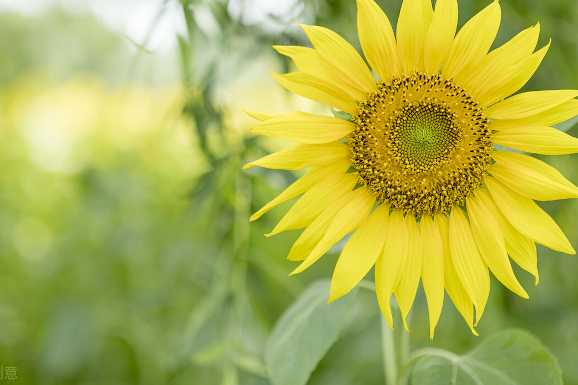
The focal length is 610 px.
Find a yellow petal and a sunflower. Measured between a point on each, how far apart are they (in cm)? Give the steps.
Yellow petal: at (431, 270), depth ~ 26.6 cm
Sunflower: at (423, 155), depth ~ 29.0 cm
Difference in the image plane ~ 5.1 cm
Depth difference = 29.0 - 26.6 = 2.4 cm
Distance = sqrt(difference in the image plane**2 + depth difference**2) = sqrt(5.1**2 + 2.4**2) = 5.6 cm
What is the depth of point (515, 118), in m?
0.270
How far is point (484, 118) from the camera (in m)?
0.275
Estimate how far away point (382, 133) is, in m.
0.281
